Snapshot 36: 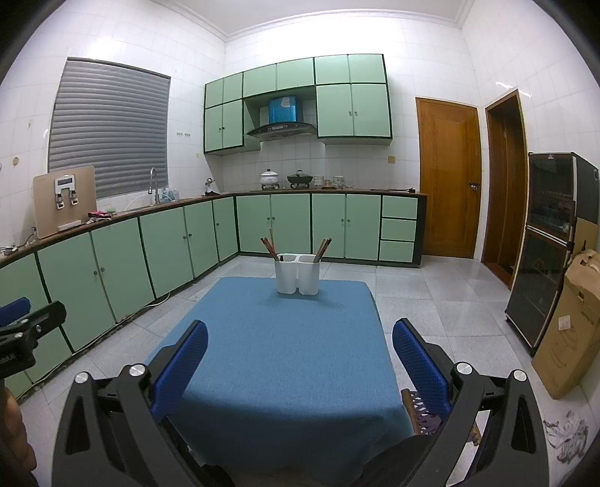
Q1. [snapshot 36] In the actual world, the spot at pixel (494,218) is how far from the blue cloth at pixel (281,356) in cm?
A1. 303

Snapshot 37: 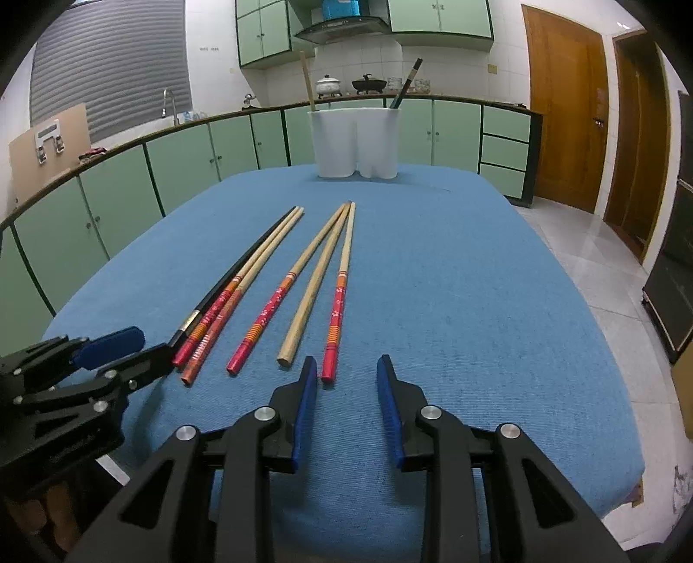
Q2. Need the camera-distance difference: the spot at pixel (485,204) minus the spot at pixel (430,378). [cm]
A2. 19

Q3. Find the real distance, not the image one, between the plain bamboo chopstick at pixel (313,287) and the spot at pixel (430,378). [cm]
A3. 10

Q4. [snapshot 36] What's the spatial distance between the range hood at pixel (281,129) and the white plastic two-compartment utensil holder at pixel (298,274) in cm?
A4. 214

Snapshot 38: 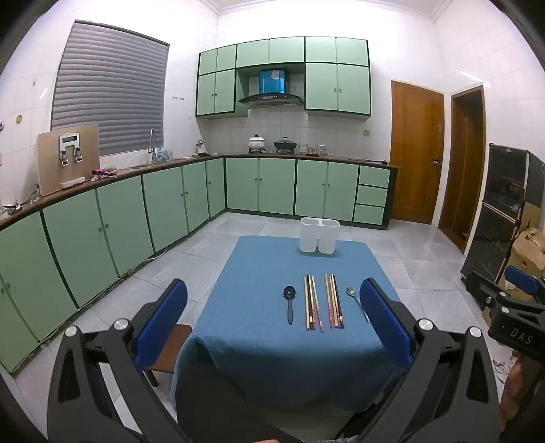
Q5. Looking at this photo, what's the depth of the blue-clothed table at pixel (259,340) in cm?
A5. 43

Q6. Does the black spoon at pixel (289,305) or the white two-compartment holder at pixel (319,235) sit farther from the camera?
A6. white two-compartment holder

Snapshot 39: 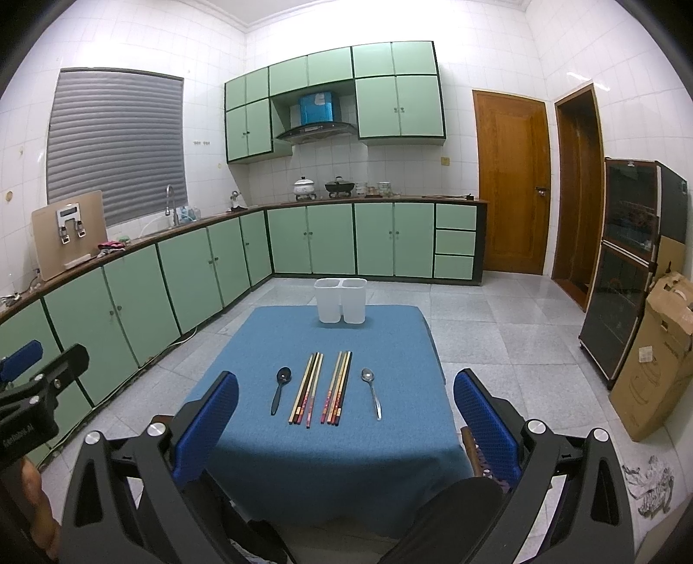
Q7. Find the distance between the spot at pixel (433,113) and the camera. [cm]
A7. 185

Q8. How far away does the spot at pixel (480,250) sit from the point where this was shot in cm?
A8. 215

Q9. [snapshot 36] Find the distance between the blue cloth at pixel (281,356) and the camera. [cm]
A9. 49

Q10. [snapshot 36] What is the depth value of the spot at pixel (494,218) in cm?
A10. 209

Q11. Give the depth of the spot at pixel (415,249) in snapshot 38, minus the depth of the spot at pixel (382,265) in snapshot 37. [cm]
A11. 164

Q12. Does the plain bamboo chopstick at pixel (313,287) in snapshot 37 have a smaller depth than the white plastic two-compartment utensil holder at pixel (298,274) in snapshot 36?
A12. yes

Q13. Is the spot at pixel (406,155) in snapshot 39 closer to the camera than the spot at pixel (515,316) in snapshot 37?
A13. no

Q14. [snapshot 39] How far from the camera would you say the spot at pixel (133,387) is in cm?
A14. 116

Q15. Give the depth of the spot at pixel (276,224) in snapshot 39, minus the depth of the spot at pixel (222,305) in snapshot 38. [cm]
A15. 206

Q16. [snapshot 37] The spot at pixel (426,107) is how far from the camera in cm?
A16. 152

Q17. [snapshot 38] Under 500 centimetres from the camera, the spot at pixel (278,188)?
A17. yes

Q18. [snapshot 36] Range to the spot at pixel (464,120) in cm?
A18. 196

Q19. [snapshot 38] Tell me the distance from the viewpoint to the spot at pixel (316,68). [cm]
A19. 195

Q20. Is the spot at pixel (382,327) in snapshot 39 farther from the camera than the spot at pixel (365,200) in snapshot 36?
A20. no

